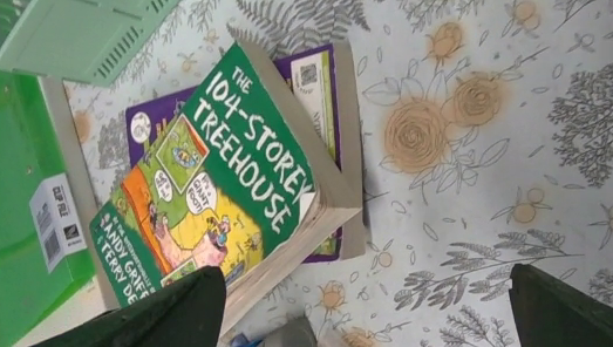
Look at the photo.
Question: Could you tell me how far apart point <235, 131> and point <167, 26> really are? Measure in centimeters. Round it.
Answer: ~16 centimeters

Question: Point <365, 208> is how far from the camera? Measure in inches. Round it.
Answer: ~12 inches

